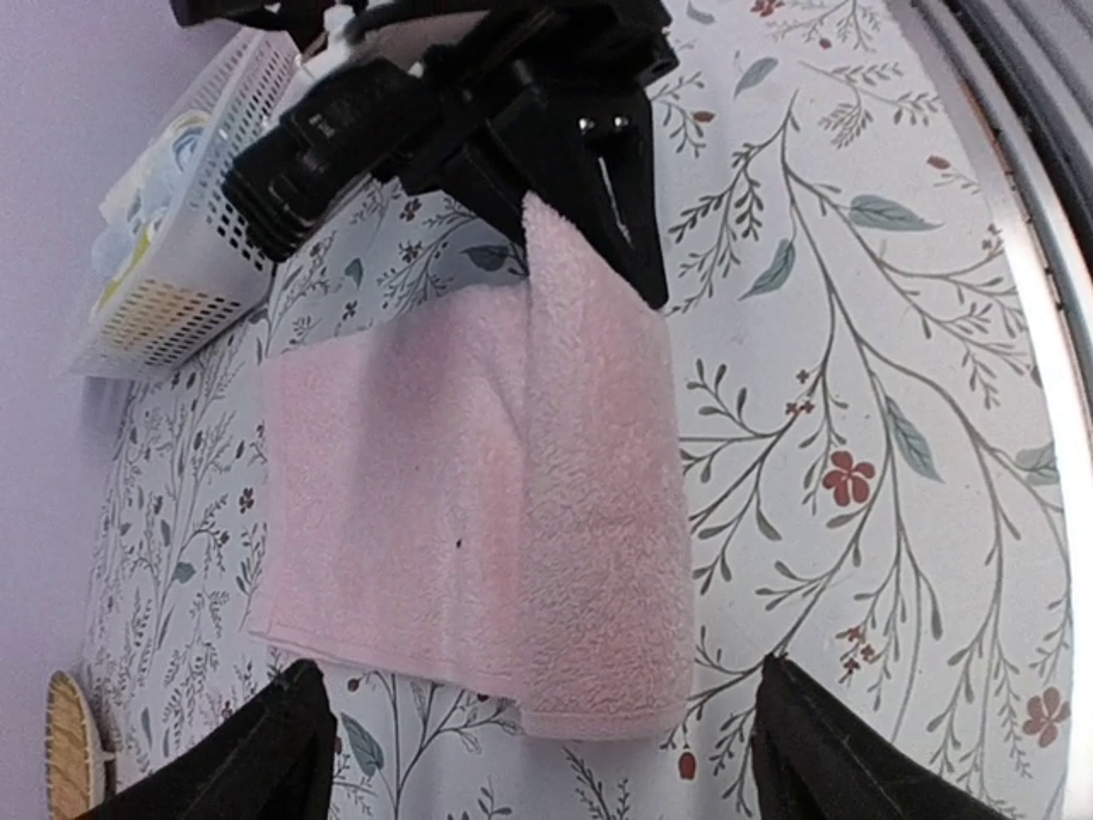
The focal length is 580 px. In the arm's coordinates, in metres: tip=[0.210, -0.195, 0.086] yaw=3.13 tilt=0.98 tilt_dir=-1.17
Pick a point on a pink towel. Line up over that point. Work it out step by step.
Pink towel: pixel (480, 508)
Going straight down, the gripper lands at: (643, 679)
Error right in the picture ≈ -0.065 m
Error up in the picture ≈ 0.056 m
Picture right, in the arm's axes = (cos(yaw), sin(yaw)) = (cos(3.13), sin(3.13)) = (-1.000, 0.012)
Picture up, in the arm's axes = (-sin(yaw), cos(yaw)) = (-0.012, -1.000)
Move = error right × picture right + error up × picture up = -0.065 × (-1.000, 0.012) + 0.056 × (-0.012, -1.000) = (0.064, -0.057) m
New position = tip + move = (0.210, -0.195) + (0.064, -0.057) = (0.274, -0.252) m
Distance to move = √(0.064² + (-0.057)²) = 0.086 m
Lined up before the move (within 0.02 m)? 0.086 ≥ 0.02, so no
